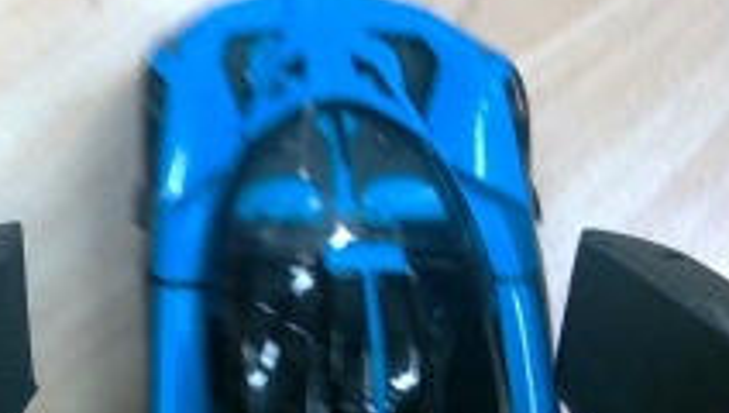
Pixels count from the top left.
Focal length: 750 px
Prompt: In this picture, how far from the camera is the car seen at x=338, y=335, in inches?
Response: The car seen at x=338, y=335 sits about 4.2 in away.

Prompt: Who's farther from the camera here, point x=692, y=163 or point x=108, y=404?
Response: Point x=692, y=163 is more distant.

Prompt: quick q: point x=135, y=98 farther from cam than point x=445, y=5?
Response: no

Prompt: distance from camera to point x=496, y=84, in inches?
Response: I'd estimate 5.2 in.

